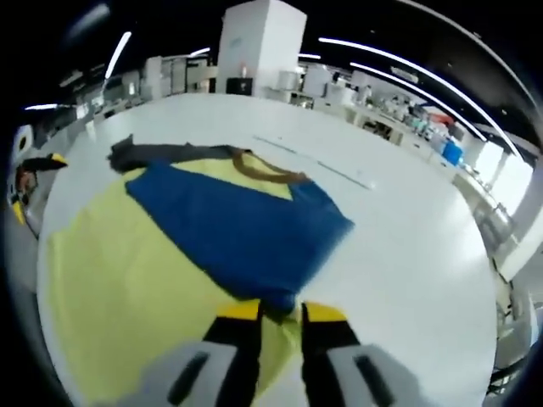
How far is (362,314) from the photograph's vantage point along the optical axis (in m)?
0.137

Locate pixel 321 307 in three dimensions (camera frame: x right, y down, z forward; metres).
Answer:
(0.025, 0.053, 0.094)

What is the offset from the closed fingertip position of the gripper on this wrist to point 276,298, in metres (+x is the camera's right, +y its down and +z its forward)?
(-0.014, 0.009, 0.005)

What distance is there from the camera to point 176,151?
11.87 inches

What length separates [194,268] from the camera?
0.472ft

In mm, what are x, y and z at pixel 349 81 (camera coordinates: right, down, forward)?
(2153, -4170, 3991)

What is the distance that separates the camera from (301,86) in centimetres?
194.0

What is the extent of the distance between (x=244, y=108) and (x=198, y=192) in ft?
2.034

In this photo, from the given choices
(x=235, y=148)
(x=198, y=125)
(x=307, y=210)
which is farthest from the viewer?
(x=198, y=125)

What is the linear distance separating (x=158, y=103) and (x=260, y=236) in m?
1.377

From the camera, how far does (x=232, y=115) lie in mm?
532

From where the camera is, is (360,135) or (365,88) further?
(365,88)

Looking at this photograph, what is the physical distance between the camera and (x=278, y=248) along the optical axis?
0.173 m

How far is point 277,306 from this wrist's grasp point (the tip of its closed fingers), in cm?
2.0

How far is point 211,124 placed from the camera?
0.449 m

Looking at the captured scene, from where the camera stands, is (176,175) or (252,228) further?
(176,175)

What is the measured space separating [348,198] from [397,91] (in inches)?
226.80

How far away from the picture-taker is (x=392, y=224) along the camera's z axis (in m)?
0.239

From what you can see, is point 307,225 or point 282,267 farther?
point 307,225

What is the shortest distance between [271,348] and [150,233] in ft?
0.532

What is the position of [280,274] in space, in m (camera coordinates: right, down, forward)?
(0.001, 0.050, 0.152)

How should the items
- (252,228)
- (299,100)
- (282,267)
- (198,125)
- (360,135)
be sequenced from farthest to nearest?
(299,100) → (360,135) → (198,125) → (252,228) → (282,267)

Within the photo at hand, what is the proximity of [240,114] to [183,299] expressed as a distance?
2.053 ft

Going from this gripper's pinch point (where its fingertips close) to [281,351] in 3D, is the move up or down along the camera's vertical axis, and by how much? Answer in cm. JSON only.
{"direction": "down", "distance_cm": 4.4}

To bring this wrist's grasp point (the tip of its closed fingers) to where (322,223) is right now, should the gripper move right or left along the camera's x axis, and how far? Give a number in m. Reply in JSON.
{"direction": "right", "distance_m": 0.040}

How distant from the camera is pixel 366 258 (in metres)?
0.186

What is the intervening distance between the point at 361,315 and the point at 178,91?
20.269 feet
